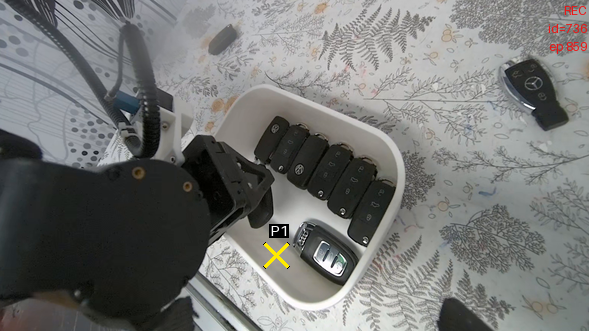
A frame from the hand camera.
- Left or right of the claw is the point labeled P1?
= left
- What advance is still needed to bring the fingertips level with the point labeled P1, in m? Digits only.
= 0.150
